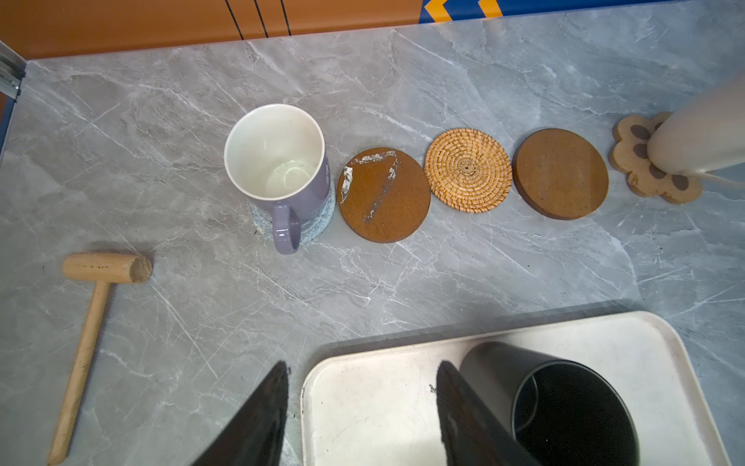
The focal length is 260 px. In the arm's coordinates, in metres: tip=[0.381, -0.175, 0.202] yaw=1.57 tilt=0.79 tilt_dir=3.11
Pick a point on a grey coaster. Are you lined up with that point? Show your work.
Grey coaster: at (311, 227)
Where the gripper would land if lowered straight down: (358, 340)
Offset right in the image ≈ -0.054 m
Offset up in the image ≈ 0.113 m
Image right, in the arm's axes = (cos(yaw), sin(yaw)) = (cos(1.57), sin(1.57)) = (0.001, 1.000)
Image up, in the arm's axes = (-sin(yaw), cos(yaw)) = (-1.000, 0.001)
Move = offset right * image right + offset up * image up = -0.054 * (0.001, 1.000) + 0.113 * (-1.000, 0.001) = (-0.113, -0.054) m
New position = tip + move = (0.381, -0.175) + (-0.113, -0.054) = (0.268, -0.229) m
Length of the move = sqrt((-0.113)^2 + (-0.054)^2) = 0.125 m
Lined up (within 0.02 m)? 0.125 >= 0.02, so no
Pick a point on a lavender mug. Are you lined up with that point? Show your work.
Lavender mug: at (275, 148)
Where the gripper would land if lowered straight down: (358, 340)
Offset right in the image ≈ -0.090 m
Offset up in the image ≈ 0.183 m
Image right, in the arm's axes = (cos(yaw), sin(yaw)) = (cos(1.57), sin(1.57)) = (0.001, 1.000)
Image up, in the arm's axes = (-sin(yaw), cos(yaw)) = (-1.000, 0.001)
Move = offset right * image right + offset up * image up = -0.090 * (0.001, 1.000) + 0.183 * (-1.000, 0.001) = (-0.183, -0.090) m
New position = tip + move = (0.381, -0.175) + (-0.183, -0.090) = (0.198, -0.265) m
Length of the move = sqrt((-0.183)^2 + (-0.090)^2) = 0.204 m
Lined up (within 0.02 m)? 0.204 >= 0.02, so no
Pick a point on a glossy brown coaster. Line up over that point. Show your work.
Glossy brown coaster: at (381, 186)
Where the gripper would land if lowered straight down: (358, 340)
Offset right in the image ≈ 0.026 m
Offset up in the image ≈ 0.157 m
Image right, in the arm's axes = (cos(yaw), sin(yaw)) = (cos(1.57), sin(1.57)) = (0.001, 1.000)
Image up, in the arm's axes = (-sin(yaw), cos(yaw)) = (-1.000, 0.001)
Move = offset right * image right + offset up * image up = 0.026 * (0.001, 1.000) + 0.157 * (-1.000, 0.001) = (-0.157, 0.026) m
New position = tip + move = (0.381, -0.175) + (-0.157, 0.026) = (0.224, -0.149) m
Length of the move = sqrt((-0.157)^2 + 0.026^2) = 0.159 m
Lined up already (within 0.02 m)? 0.159 >= 0.02, so no
